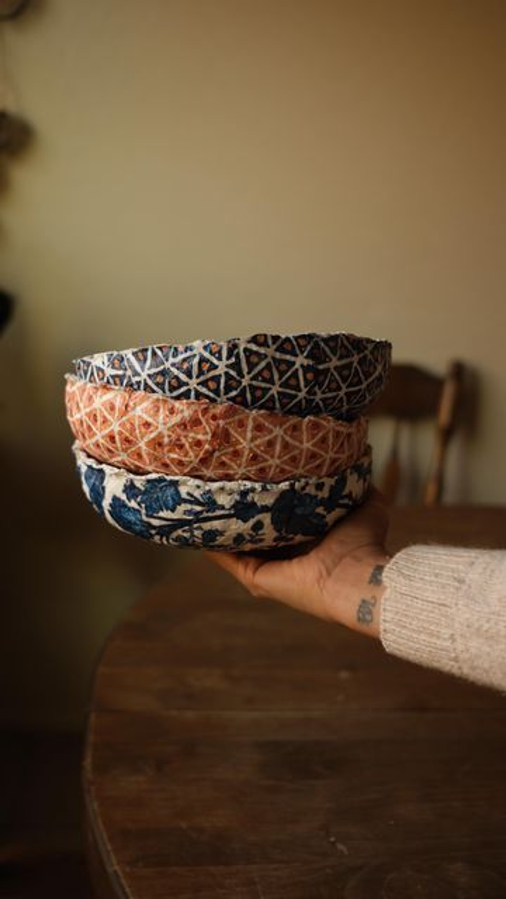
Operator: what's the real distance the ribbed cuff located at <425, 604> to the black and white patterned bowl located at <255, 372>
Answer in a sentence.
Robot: They're about 175 mm apart.
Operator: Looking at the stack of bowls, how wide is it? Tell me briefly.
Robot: Probably around 181 mm.
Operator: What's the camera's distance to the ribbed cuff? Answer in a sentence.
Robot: I'd say 628 mm.
